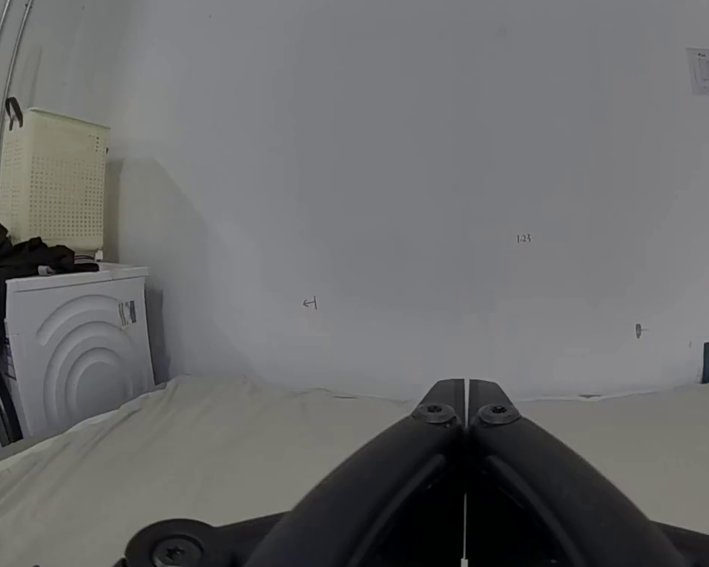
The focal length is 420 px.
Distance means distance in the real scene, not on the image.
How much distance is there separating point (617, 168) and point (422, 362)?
75.8 cm

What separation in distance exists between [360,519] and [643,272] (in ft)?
3.779

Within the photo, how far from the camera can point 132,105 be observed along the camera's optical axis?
124.9 cm

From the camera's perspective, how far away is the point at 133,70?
1.233 meters

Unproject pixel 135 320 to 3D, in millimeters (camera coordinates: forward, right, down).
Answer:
(1311, -727, 147)

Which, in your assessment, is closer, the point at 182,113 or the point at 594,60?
the point at 594,60

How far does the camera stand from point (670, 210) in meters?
0.884

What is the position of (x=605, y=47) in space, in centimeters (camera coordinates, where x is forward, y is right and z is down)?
(87.3, 66.7, -63.9)

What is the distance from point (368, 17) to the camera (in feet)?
3.513

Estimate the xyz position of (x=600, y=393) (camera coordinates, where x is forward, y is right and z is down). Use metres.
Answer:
(1.020, 0.654, 0.339)

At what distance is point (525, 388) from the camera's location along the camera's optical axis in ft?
3.566

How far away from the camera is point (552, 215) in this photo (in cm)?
99.6

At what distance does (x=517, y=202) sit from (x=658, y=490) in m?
0.768

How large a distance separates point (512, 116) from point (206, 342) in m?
1.130

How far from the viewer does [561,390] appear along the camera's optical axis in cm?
105.4

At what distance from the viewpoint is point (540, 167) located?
3.243ft

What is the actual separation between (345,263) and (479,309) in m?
0.389

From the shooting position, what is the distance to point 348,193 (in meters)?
1.157

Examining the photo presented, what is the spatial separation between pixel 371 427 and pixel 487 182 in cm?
70.9
